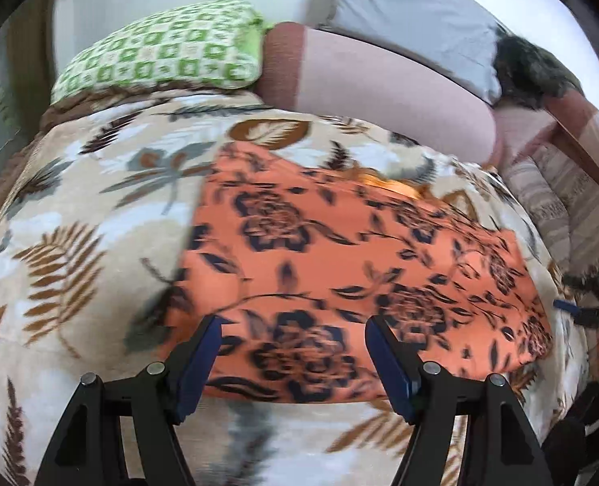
Straight-line distance, the leaf-patterned blanket seen at (91, 219) to point (135, 262): 3.8 in.
The leaf-patterned blanket seen at (91, 219) lies at roughly 8.0 in from the camera.
Measured from the camera, the orange garment seen at (333, 259) is 8.5 in away.
From the look of it, point (405, 321) is 7.2 in from the camera.
The 3D distance between point (448, 314) and the orange garment seen at (333, 259) comes to 4.9 in.
The front-to-back separation from point (189, 322) back to point (481, 186) is 13.0 in.
Point (472, 317) has a depth from the camera of 7.8 in.
